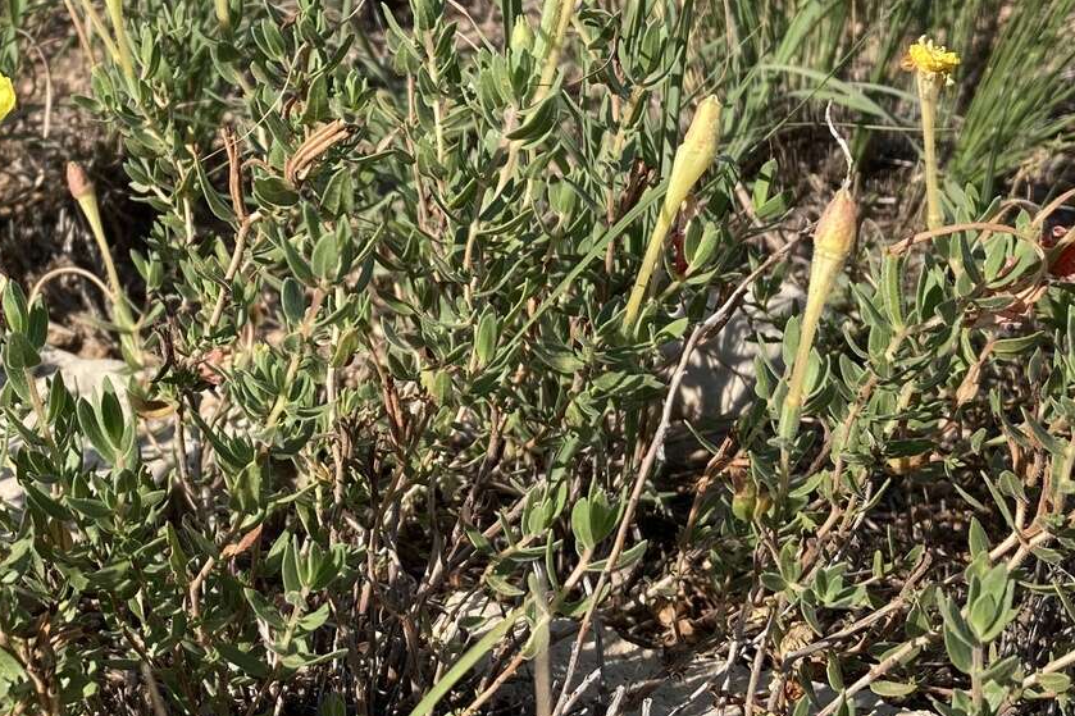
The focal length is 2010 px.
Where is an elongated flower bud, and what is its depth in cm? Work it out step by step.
Position in the image: (818, 297)
Opposite edges: (783, 436), (846, 190)
Size in the image = sqrt((846 - 783)^2 + (436 - 190)^2) = 254 px
Actual size: about 4.3 cm
Depth = focal length * actual size / size in the image = 2010 * 4.3 / 254 = 34.0 cm
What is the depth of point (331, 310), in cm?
36.8
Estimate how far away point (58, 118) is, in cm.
59.5
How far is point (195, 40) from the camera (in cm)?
43.7
